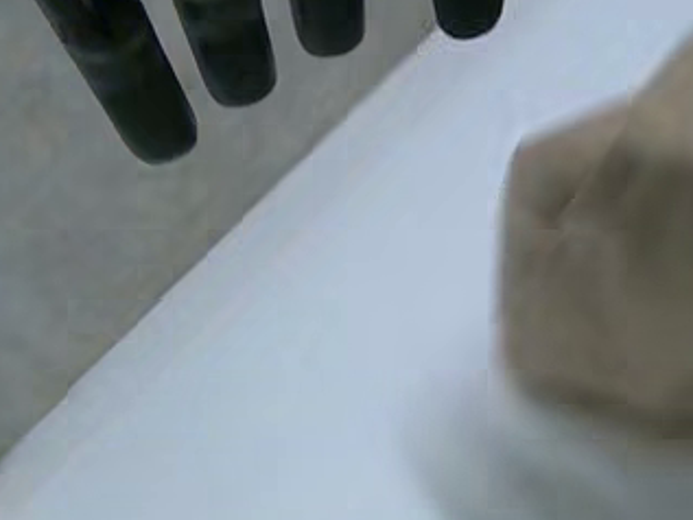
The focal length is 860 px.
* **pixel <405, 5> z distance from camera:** 72.0 centimetres
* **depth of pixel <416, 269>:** 43.3 centimetres
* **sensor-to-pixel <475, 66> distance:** 58.6 centimetres
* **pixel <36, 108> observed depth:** 68.6 centimetres
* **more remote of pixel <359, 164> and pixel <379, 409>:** pixel <359, 164>
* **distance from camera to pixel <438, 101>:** 59.0 centimetres
